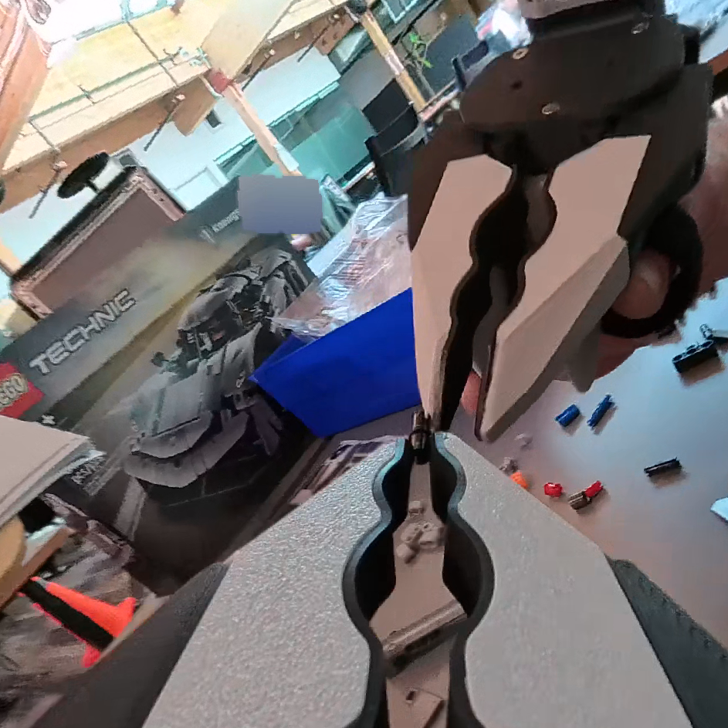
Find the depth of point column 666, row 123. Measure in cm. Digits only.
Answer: 19.3
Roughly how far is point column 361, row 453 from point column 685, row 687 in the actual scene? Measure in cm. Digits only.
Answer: 51.9
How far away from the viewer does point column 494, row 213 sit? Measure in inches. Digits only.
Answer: 7.9
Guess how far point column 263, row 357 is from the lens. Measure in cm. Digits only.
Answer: 72.4
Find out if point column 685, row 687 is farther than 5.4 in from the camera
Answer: Nope.
